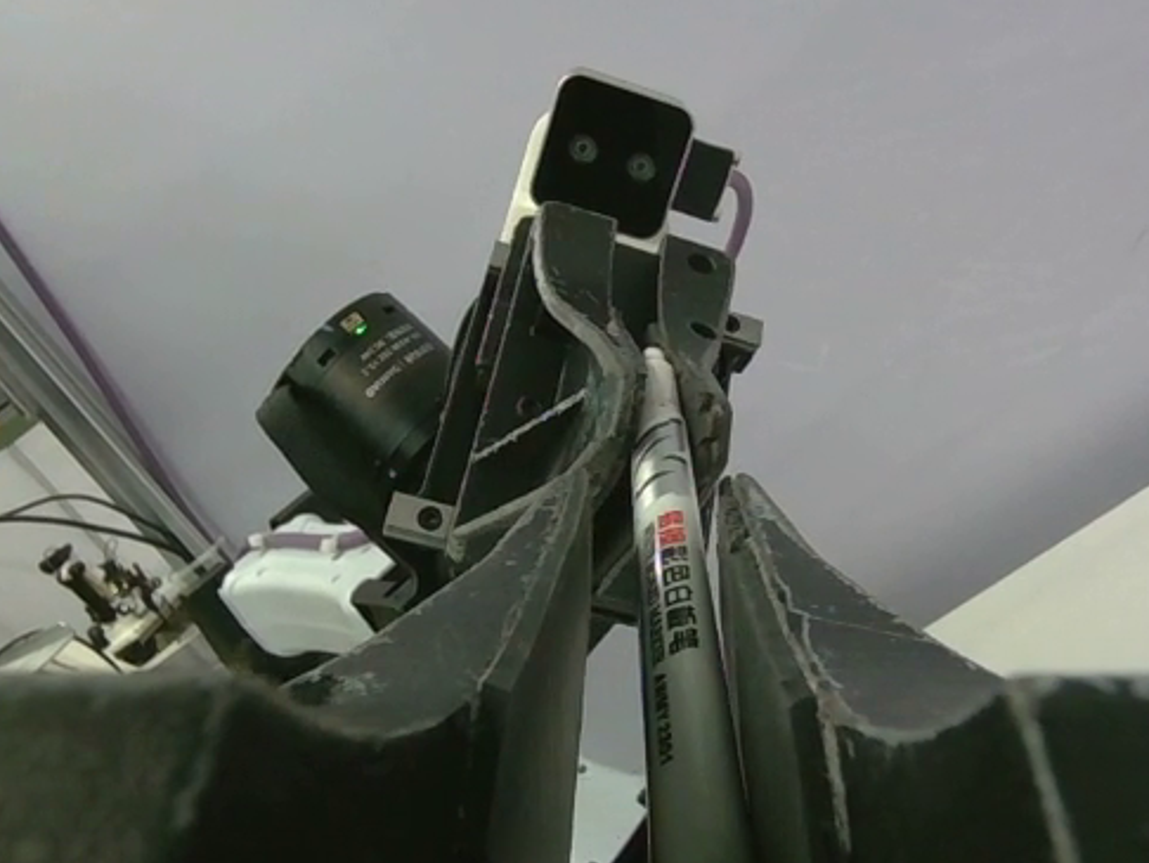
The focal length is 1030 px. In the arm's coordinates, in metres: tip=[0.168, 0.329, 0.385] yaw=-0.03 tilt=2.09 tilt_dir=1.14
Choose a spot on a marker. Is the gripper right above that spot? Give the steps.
Marker: at (700, 840)
Going straight down, the gripper lands at: (654, 493)
Gap right in the picture ≈ -0.002 m
Gap up in the picture ≈ -0.063 m
Picture right, in the arm's axes = (cos(yaw), sin(yaw)) = (cos(-0.03), sin(-0.03)) = (1.000, -0.030)
Picture up, in the arm's axes = (-sin(yaw), cos(yaw)) = (0.030, 1.000)
Move = gap right × picture right + gap up × picture up = -0.002 × (1.000, -0.030) + (-0.063) × (0.030, 1.000) = (-0.004, -0.063) m
New position = tip + move = (0.168, 0.329) + (-0.004, -0.063) = (0.164, 0.266) m
Distance to move = √((-0.004)² + (-0.063)²) = 0.063 m
Lined up (within 0.02 m)? 0.063 ≥ 0.02, so no
